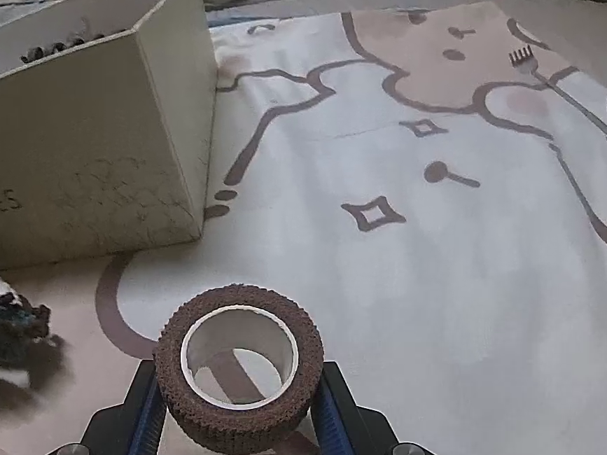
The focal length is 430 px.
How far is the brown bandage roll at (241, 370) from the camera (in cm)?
11.0
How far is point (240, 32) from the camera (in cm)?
40.5
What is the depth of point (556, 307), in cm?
15.2
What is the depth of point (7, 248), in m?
0.227
